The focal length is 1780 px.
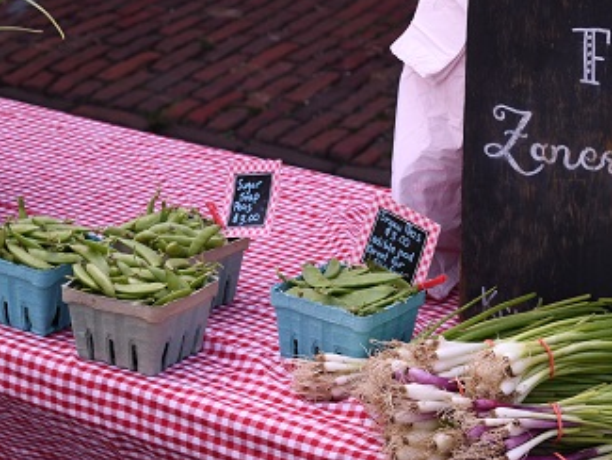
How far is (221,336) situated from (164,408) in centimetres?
21

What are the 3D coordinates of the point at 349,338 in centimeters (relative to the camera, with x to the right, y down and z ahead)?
(6, 14, 228)

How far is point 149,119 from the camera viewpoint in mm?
6074

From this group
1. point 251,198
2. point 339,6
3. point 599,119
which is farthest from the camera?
point 339,6

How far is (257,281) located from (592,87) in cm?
67

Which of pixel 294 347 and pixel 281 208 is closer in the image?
pixel 294 347

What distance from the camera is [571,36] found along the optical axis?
7.37 ft

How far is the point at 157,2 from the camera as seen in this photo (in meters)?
7.20

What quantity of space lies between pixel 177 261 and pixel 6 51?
4.57m

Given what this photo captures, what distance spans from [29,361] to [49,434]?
221 millimetres

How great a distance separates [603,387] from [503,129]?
395 mm

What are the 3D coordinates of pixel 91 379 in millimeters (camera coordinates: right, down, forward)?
(-285, 199, 2351)

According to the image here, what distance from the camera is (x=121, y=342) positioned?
2336 millimetres

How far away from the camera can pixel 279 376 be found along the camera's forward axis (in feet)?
7.74

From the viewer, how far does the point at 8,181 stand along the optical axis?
3.03 m

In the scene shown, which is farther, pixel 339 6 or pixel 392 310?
pixel 339 6

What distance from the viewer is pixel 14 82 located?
21.1 ft

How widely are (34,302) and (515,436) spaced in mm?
741

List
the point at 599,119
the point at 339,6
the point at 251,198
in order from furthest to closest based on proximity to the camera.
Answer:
the point at 339,6
the point at 251,198
the point at 599,119

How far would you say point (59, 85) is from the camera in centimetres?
639

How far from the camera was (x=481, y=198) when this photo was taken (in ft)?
7.88

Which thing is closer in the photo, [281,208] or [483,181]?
[483,181]

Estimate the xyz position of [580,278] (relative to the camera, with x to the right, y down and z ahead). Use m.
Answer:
(0.36, 0.06, 2.36)
